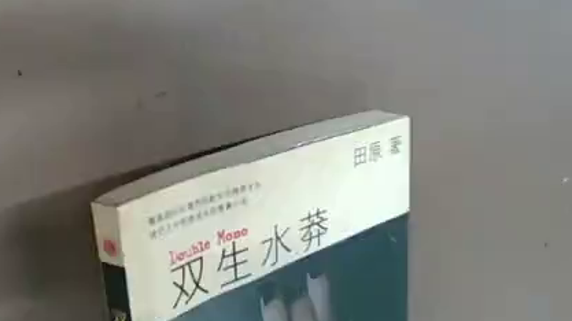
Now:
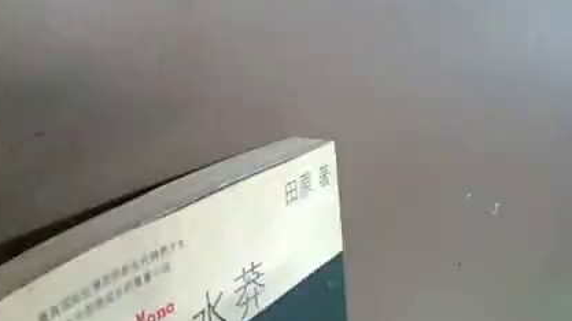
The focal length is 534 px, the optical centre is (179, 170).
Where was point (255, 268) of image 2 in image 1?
[320, 213]
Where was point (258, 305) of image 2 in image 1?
[320, 243]
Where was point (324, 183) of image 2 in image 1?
[394, 151]
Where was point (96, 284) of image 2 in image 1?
[190, 205]
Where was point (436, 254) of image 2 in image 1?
[518, 231]
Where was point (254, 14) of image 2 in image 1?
[347, 2]
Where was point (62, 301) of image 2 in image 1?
[165, 211]
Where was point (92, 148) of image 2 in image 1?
[199, 108]
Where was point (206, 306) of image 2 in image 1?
[274, 236]
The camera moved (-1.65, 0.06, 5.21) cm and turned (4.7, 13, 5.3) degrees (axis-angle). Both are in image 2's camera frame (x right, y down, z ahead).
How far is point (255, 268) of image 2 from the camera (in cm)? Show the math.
Match in image 1: (320, 213)
Lens distortion: small
With the camera's turn undone = (320, 213) rotated by (-4.7, -13, -5.3) degrees = (202, 248)
Shift in x = 202 − 255 = -53 px
Pixels from centre = 202 − 179 = 23 px
Depth = (focal length × move right − pixels from centre × move ahead) ÷ shift = (534 × (-1.65) − 23 × 5.21) ÷ (-53) = (-881.1 − 119.83) ÷ (-53) = -1000.93 ÷ (-53) = 18.9 cm
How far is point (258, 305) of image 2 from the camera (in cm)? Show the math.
Match in image 1: (320, 243)
Lens distortion: small
With the camera's turn undone = (320, 243) rotated by (-4.7, -13, -5.3) degrees = (205, 277)
Shift in x = 205 − 258 = -53 px
Pixels from centre = 205 − 179 = 26 px
Depth = (focal length × move right − pixels from centre × move ahead) ÷ shift = (534 × (-1.65) − 26 × 5.21) ÷ (-53) = (-881.1 − 135.46) ÷ (-53) = -1016.56 ÷ (-53) = 19.2 cm
